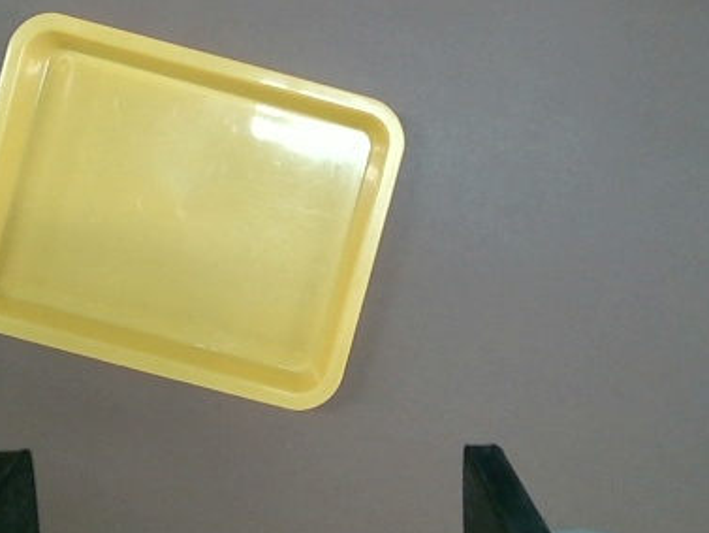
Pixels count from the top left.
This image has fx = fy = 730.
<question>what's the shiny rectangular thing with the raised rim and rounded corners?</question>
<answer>it's a shallow yellow tray.</answer>
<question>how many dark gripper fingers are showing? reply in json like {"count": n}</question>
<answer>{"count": 2}</answer>
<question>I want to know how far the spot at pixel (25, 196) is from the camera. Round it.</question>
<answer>0.60 metres</answer>
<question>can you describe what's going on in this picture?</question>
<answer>an empty yellow tray with rounded corners sits at an angle on a plain grey-brown surface, with its left side cut off by the frame. two dark gripper fingers poke in from the bottom edge, and the rest of the surface is bare apart from a sliver of something pale blue at the bottom.</answer>
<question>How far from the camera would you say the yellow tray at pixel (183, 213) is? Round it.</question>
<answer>0.61 metres</answer>
